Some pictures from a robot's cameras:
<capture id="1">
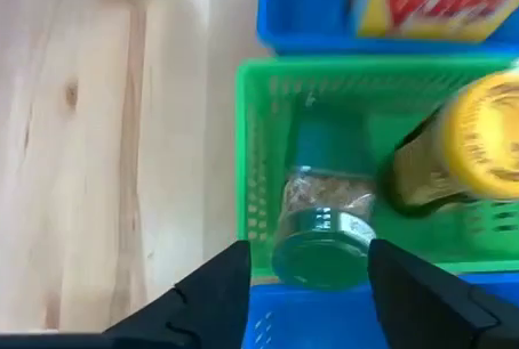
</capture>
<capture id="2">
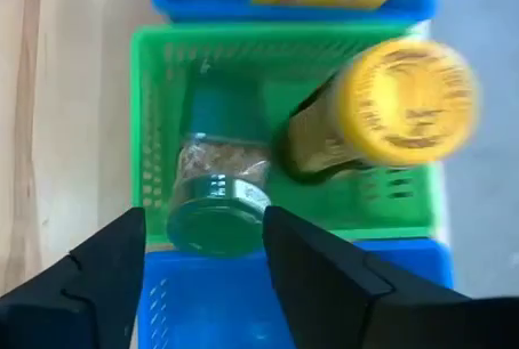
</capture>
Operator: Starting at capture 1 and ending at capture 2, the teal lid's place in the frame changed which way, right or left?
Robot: Left
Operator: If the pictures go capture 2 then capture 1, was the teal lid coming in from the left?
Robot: Yes
